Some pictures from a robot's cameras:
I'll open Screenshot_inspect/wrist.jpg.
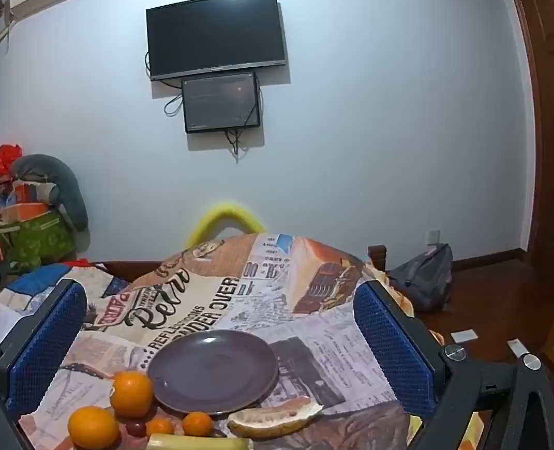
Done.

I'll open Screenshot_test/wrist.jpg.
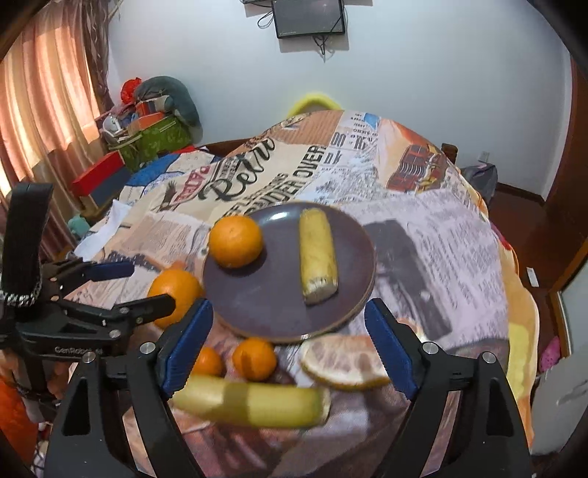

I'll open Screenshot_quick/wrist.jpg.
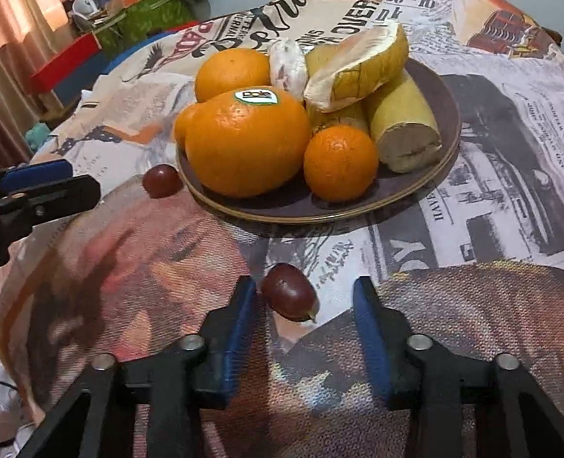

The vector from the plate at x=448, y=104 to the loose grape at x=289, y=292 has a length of 0.15 m.
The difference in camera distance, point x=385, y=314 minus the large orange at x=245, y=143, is -0.04 m.
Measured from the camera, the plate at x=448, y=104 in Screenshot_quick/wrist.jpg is 0.16 m away.
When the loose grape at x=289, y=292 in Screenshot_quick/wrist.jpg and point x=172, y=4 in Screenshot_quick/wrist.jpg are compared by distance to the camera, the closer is the loose grape at x=289, y=292 in Screenshot_quick/wrist.jpg.
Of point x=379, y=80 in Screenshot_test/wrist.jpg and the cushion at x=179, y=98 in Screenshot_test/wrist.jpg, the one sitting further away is the cushion at x=179, y=98 in Screenshot_test/wrist.jpg.
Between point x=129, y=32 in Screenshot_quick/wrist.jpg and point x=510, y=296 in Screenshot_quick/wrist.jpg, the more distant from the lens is point x=129, y=32 in Screenshot_quick/wrist.jpg.
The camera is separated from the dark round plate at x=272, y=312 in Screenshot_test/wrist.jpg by 0.22 m.
